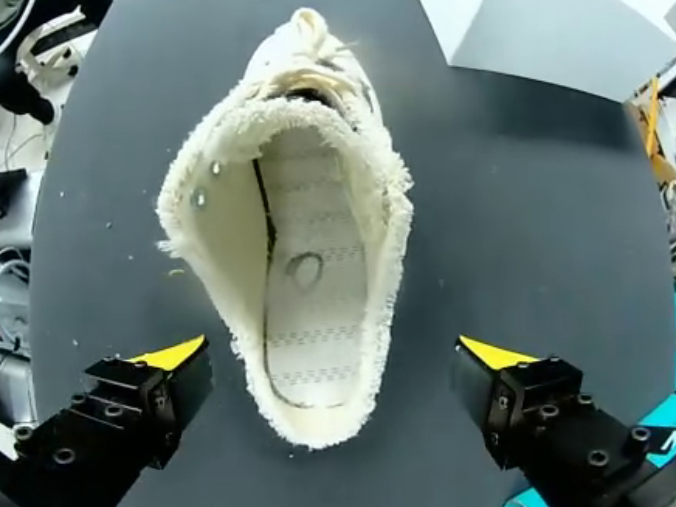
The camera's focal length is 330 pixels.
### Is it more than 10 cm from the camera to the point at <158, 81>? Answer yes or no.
Yes

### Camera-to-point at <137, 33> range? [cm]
Around 23.8 cm

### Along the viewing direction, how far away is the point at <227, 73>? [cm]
Around 23.3 cm

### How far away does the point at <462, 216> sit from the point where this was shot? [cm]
Around 22.6 cm

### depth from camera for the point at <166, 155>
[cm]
Around 21.5 cm

